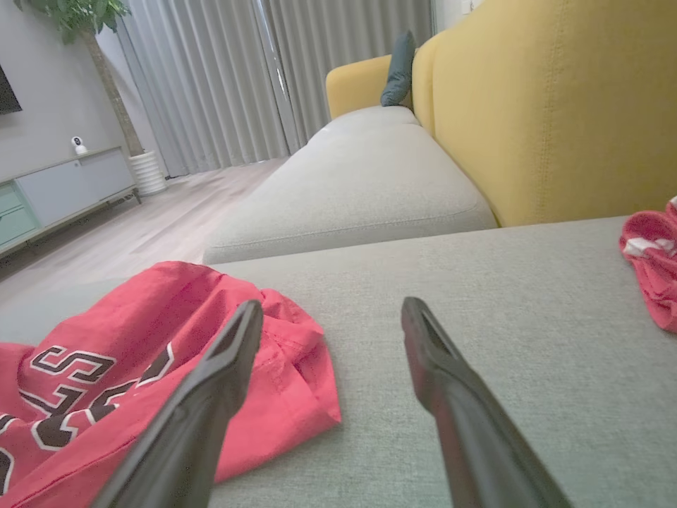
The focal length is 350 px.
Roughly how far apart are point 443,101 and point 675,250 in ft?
3.609

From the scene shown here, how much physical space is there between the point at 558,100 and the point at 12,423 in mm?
621

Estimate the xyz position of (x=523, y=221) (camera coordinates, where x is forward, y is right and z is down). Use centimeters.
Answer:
(55.9, 29.1, -5.0)

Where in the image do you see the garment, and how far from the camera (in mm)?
[87, 367], 245 mm

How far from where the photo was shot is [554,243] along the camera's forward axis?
344 mm

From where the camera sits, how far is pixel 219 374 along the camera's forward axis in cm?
7.8

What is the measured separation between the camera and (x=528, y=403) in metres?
0.183

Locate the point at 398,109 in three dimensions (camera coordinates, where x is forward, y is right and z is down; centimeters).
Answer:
(213.1, 35.4, -84.8)

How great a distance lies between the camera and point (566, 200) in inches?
19.69

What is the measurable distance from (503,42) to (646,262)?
0.444 m

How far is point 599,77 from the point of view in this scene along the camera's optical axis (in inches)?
16.96

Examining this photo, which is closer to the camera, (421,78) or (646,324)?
(646,324)

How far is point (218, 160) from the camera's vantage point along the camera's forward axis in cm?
399.3

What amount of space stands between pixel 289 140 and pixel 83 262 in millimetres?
2497

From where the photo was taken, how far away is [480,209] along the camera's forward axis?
61.4 cm

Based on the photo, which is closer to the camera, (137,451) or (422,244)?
(137,451)

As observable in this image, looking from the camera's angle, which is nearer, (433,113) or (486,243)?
(486,243)

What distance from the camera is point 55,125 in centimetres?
261.6
